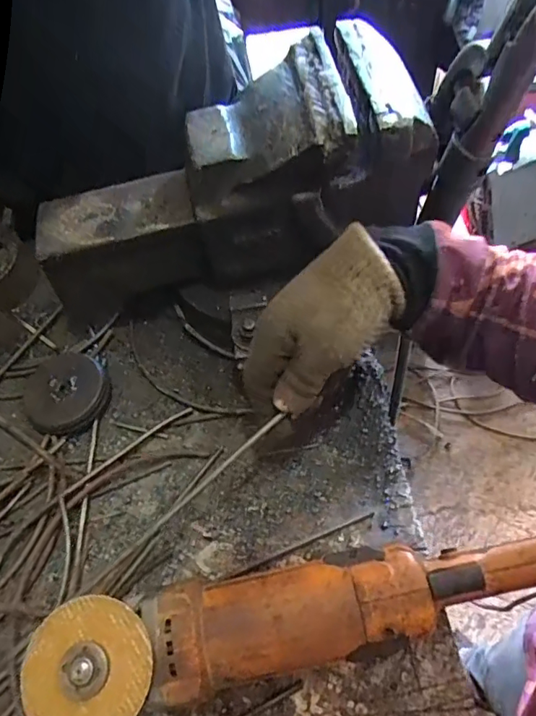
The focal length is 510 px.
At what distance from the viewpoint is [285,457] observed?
17.37 inches

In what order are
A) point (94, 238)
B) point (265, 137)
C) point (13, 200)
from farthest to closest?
point (13, 200), point (94, 238), point (265, 137)

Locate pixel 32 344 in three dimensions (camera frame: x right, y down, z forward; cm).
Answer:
(-24.4, -1.4, 52.2)

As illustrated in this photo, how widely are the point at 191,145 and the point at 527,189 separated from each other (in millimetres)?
1083

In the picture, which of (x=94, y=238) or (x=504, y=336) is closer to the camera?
(x=504, y=336)

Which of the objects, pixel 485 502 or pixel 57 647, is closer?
pixel 57 647

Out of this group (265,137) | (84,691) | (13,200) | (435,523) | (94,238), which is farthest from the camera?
(435,523)

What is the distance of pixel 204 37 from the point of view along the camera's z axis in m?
0.478

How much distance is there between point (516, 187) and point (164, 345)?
3.403 ft

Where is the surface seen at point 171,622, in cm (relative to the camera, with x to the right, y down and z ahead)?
(-6.1, 16.8, 32.2)

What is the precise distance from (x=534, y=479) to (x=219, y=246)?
46.18 inches

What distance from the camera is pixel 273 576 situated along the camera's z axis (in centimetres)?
34.1

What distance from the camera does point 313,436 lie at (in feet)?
1.466

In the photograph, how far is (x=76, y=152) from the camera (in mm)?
511

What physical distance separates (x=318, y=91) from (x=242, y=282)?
170 millimetres

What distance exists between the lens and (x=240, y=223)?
39.7 centimetres

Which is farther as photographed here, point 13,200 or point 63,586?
point 13,200

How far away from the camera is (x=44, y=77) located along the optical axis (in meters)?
0.467

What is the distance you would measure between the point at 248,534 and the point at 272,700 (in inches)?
4.51

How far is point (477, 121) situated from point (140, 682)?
17.07 inches

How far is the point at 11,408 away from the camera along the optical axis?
0.491m

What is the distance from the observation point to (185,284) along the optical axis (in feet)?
1.538

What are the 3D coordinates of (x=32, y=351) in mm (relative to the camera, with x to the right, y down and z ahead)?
(-243, -7, 521)
